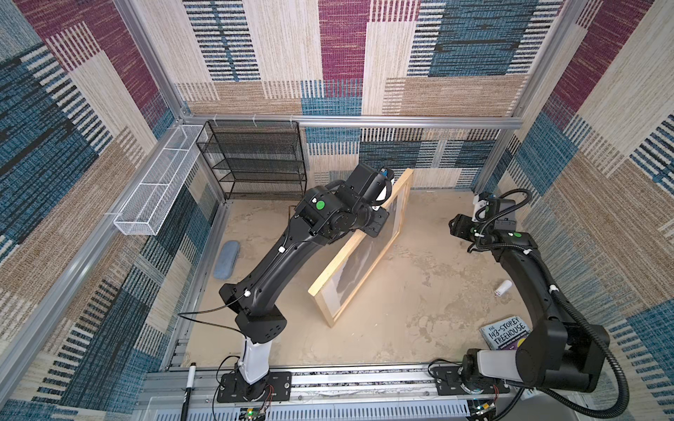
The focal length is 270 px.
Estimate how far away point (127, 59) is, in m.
0.725
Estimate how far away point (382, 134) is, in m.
1.056
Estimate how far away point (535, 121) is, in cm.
90.0
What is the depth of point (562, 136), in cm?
79.0
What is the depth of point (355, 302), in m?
0.911
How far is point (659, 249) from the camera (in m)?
0.555
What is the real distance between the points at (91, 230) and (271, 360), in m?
0.569
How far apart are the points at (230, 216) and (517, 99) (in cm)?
120.1
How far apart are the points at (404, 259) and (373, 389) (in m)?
0.443
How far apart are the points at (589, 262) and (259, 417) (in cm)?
98.6
